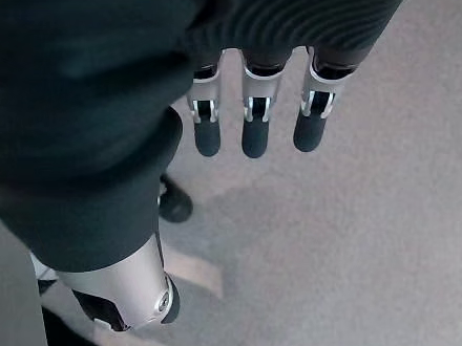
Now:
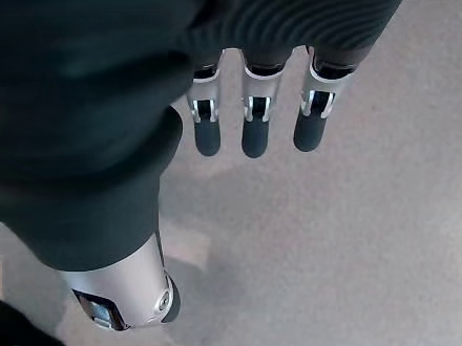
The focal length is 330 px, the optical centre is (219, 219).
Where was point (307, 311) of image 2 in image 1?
[345, 318]
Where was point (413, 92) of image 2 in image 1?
[448, 101]
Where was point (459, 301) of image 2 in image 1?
out of view
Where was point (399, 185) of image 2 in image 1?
[436, 191]
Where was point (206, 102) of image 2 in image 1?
on the gripper
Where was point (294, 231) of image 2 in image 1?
[331, 237]
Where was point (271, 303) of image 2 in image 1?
[308, 309]
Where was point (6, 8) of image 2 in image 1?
on the gripper
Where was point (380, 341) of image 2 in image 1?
out of view
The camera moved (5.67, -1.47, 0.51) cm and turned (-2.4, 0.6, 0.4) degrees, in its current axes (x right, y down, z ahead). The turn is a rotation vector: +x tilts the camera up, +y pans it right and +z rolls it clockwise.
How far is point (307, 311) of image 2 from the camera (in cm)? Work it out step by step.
Match in image 1: (345, 318)
Lens distortion: small
Corrected for the turn = (345, 318) rotated by (2.4, -0.6, -0.4) degrees = (340, 302)
Parallax in x = 340 - 307 = 33 px
Pixels from centre = 340 - 219 = 121 px
Depth = (focal length * move right - pixels from centre * move ahead) / parallax = (330 * 5.67 - 121 * 0.51) / 33 = (1871.1 - 61.71) / 33 = 1809.39 / 33 = 54.8 cm
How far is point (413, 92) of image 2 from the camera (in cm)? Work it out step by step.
Match in image 1: (448, 101)
Lens distortion: small
Corrected for the turn = (448, 101) rotated by (2.4, -0.6, -0.4) degrees = (446, 84)
Parallax in x = 446 - 413 = 33 px
Pixels from centre = 446 - 219 = 227 px
Depth = (focal length * move right - pixels from centre * move ahead) / parallax = (330 * 5.67 - 227 * 0.51) / 33 = (1871.1 - 115.77) / 33 = 1755.33 / 33 = 53.2 cm
